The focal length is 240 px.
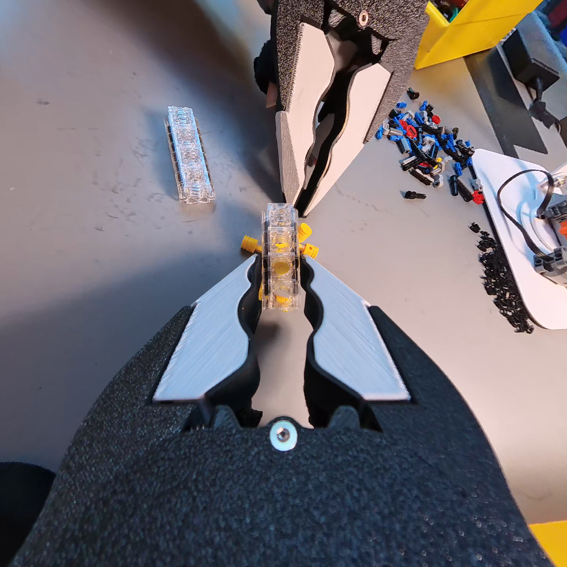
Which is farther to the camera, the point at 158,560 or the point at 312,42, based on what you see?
the point at 312,42

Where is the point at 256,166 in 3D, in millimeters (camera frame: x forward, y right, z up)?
(196, -22, 96)

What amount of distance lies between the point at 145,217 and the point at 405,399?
0.561 ft

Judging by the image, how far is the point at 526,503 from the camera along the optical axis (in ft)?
0.570

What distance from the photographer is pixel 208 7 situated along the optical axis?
9.30 inches

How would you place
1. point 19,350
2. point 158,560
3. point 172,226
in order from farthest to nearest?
point 172,226 → point 19,350 → point 158,560

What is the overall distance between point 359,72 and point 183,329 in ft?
0.587

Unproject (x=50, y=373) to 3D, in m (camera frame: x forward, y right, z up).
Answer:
(0.119, -0.116, -0.045)

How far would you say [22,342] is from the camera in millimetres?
119

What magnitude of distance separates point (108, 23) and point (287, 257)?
249mm

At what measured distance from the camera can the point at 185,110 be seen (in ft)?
0.551

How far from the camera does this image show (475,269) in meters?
0.236

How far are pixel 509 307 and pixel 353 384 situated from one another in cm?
26.0

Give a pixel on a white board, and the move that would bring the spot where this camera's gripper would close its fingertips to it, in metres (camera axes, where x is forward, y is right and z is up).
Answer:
[506, 190], offset (0.136, 0.271, 0.098)

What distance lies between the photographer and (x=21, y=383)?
0.374ft

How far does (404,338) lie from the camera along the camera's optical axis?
81mm

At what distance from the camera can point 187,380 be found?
0.221ft

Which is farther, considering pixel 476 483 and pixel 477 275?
pixel 477 275
